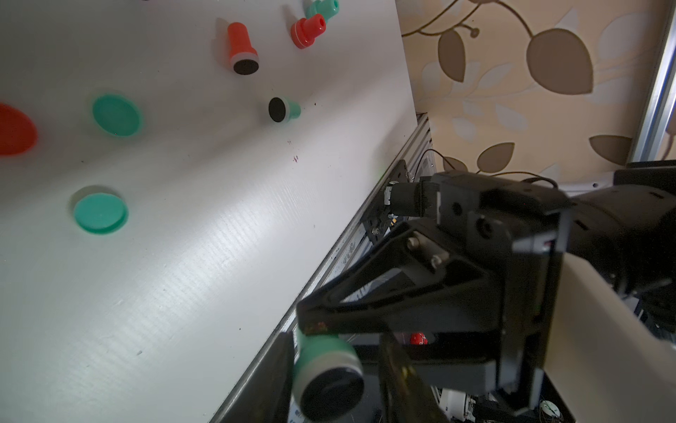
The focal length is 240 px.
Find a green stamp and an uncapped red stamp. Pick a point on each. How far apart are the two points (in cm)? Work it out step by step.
Green stamp: pixel (327, 370), depth: about 8.6 cm
Uncapped red stamp: pixel (243, 47), depth: about 21.3 cm
Difference across the image: about 20.9 cm
Depth difference = 21.3 - 8.6 = 12.7 cm
Distance = sqrt(difference across the image^2 + depth difference^2) = sqrt(20.9^2 + 12.7^2) = 24.5 cm
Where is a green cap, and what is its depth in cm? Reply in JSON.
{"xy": [101, 213], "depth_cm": 16.0}
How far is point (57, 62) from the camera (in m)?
0.143
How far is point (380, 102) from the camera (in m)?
0.449
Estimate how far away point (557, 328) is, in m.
0.101
